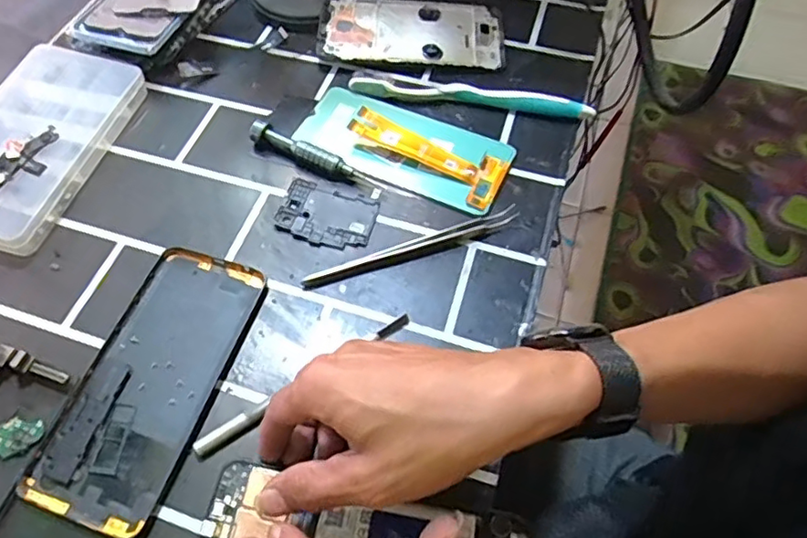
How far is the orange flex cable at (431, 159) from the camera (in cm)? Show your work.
Edge pixels: (351, 119), (499, 189)
Actual span parallel to the image plane ≈ 11.9 cm
Span in pixels = √((499 - 351)² + (189 - 119)²) = 164 px
Focal length ≈ 610 px
Distance from the camera = focal length × actual span / span in pixels = 610 × 11.9 / 164 = 44.3 cm
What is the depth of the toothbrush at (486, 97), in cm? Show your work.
Edge pixels: (348, 82), (597, 113)
Actual span parallel to the image plane ≈ 19.5 cm
Span in pixels = √((597 - 348)² + (113 - 82)²) = 251 px
Distance from the camera = focal length × actual span / span in pixels = 610 × 19.5 / 251 = 47.4 cm
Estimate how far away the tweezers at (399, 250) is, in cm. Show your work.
Edge pixels: (303, 287), (518, 214)
Actual span parallel to the image plane ≈ 14.9 cm
Span in pixels = √((518 - 303)² + (287 - 214)²) = 227 px
Distance from the camera = focal length × actual span / span in pixels = 610 × 14.9 / 227 = 40.0 cm
